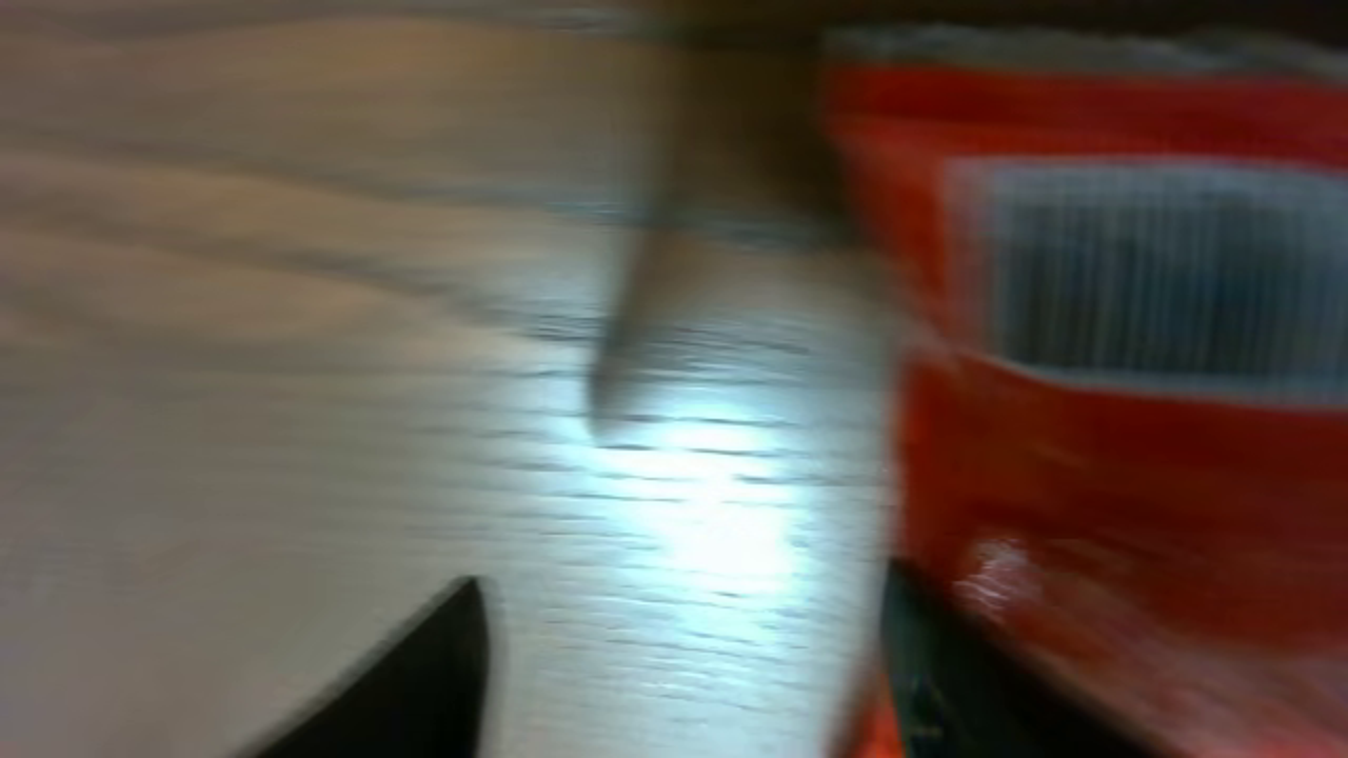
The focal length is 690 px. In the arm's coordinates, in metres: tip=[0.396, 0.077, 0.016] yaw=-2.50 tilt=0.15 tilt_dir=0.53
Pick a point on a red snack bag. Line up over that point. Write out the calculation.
Red snack bag: at (1106, 211)
Where the gripper would land: (692, 509)
Gap right in the picture ≈ 0.053 m
Gap up in the picture ≈ 0.056 m
Picture right, in the arm's axes = (cos(yaw), sin(yaw)) = (cos(-2.50), sin(-2.50)) = (-0.801, -0.598)
Picture up, in the arm's axes = (-sin(yaw), cos(yaw)) = (0.598, -0.801)
Move = gap right * picture right + gap up * picture up = 0.053 * (-0.801, -0.598) + 0.056 * (0.598, -0.801) = (-0.009, -0.077) m
Goal = tip + move = (0.396, 0.077) + (-0.009, -0.077) = (0.387, 0.000) m
Length of the move = sqrt((-0.009)^2 + (-0.077)^2) = 0.078 m
Lined up before the move (within 0.02 m)? 0.078 >= 0.02, so no
